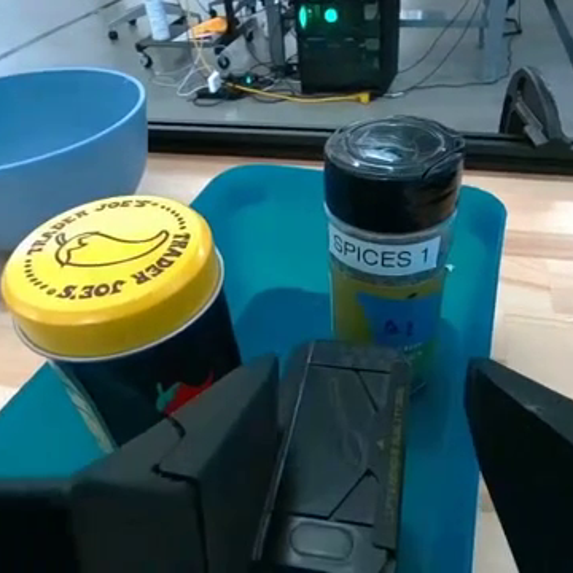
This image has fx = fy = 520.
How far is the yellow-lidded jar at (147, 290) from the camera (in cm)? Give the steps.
Physical span ≈ 4.4 cm
Edge pixels: (48, 359), (214, 244)
Apparent span = √((214 − 48)² + (359 − 244)²) = 202 px
Distance from the camera = focal length × physical span ÷ apparent span = 520 × 4.4 ÷ 202 = 11.3 cm
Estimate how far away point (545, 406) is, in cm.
7.9
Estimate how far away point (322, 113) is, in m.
2.608
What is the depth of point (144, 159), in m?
0.311
